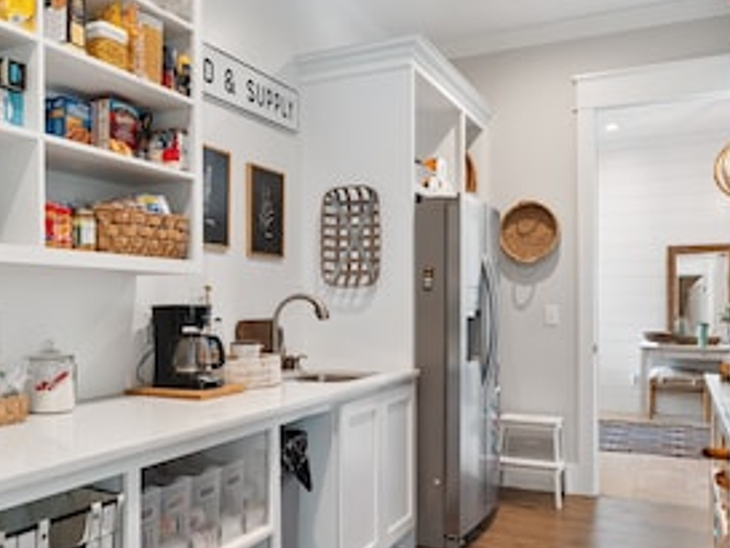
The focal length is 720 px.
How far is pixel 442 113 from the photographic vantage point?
4.22 m

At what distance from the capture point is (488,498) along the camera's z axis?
3.82m

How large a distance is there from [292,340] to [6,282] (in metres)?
1.73

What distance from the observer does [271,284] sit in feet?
10.9

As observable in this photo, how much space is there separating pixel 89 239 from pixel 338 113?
1.85 meters

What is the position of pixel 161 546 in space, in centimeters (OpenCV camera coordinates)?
(-53, 71, 177)

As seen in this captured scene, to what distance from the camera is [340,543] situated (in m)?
2.60

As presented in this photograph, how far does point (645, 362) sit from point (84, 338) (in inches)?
254

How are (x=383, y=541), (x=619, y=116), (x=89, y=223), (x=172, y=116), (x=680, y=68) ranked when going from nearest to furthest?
(x=89, y=223) < (x=172, y=116) < (x=383, y=541) < (x=680, y=68) < (x=619, y=116)

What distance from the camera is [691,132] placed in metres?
7.56

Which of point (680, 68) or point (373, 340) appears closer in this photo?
point (373, 340)

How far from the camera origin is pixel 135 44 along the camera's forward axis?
2.08 m

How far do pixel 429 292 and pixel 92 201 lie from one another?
1.70 meters

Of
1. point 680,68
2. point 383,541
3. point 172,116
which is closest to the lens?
point 172,116

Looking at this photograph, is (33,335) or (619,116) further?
(619,116)

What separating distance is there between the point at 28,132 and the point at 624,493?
164 inches

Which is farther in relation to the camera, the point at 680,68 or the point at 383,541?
the point at 680,68

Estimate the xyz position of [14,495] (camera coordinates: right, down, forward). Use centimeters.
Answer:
(-65, 41, 125)

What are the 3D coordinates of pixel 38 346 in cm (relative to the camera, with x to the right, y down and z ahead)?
(-98, 22, 204)

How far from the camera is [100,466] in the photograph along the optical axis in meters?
1.45

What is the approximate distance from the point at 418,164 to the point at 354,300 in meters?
0.74

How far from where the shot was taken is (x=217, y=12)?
3.06 m

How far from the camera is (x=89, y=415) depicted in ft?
6.25
